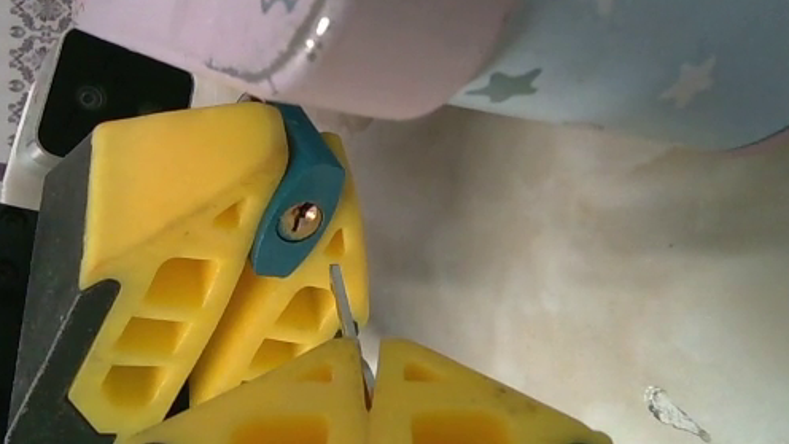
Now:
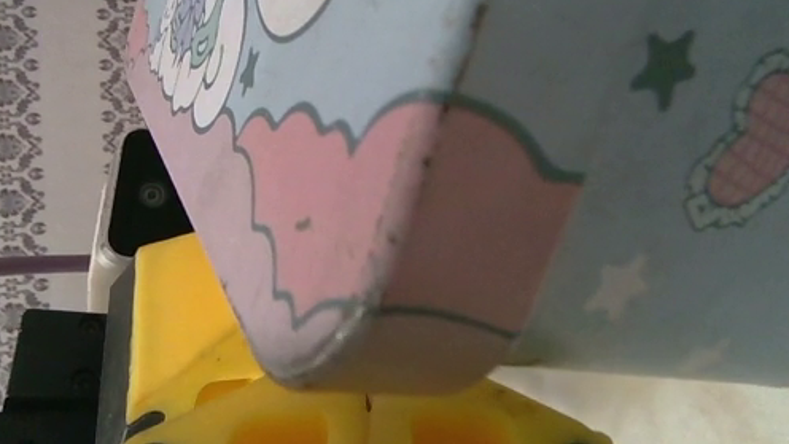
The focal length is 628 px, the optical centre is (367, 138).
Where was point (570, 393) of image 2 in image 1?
[455, 270]
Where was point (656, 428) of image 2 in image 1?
[535, 280]
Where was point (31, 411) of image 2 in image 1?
moved
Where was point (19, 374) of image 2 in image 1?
moved
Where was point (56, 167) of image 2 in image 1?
out of view
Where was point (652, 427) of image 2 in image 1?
[532, 279]
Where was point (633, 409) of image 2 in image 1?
[514, 266]
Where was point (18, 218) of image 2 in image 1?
out of view
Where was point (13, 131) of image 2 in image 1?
out of view
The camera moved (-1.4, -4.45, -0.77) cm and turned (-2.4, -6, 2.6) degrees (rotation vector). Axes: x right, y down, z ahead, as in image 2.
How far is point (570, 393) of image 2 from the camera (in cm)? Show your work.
Same point in image 1: (455, 270)
Lens distortion: small
With the camera's turn undone = (455, 270) rotated by (2.4, 6, -2.6) degrees = (528, 240)
Shift in y = 240 - 393 = -153 px
Pixels from centre = 240 - 138 = 102 px
Depth = (focal length · move down - pixels from centre · move ahead) / shift = (628 · (-4.45) - 102 · (-0.77)) / (-153) = (-2794.6 - (-78.54)) / (-153) = -2716.06 / (-153) = 17.8 cm
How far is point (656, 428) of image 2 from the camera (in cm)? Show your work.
Same point in image 1: (535, 280)
Lens distortion: small
With the camera's turn undone = (535, 280) rotated by (2.4, 6, -2.6) degrees = (612, 248)
Shift in y = 248 - 428 = -180 px
Pixels from centre = 248 - 138 = 110 px
Depth = (focal length · move down - pixels from centre · move ahead) / shift = (628 · (-4.45) - 110 · (-0.77)) / (-180) = (-2794.6 - (-84.7)) / (-180) = -2709.9 / (-180) = 15.1 cm
